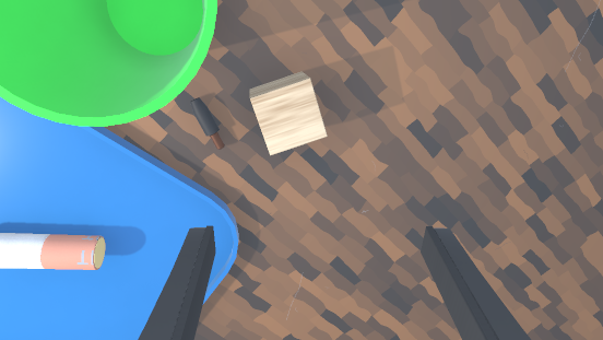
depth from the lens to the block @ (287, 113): 0.20 meters.
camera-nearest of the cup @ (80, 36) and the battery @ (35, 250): The cup.
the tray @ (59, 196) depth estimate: 0.23 meters.
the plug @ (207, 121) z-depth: 0.22 meters.
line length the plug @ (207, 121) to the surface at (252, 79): 0.04 meters.
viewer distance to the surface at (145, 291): 0.26 meters.
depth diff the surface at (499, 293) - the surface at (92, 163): 0.08 meters.
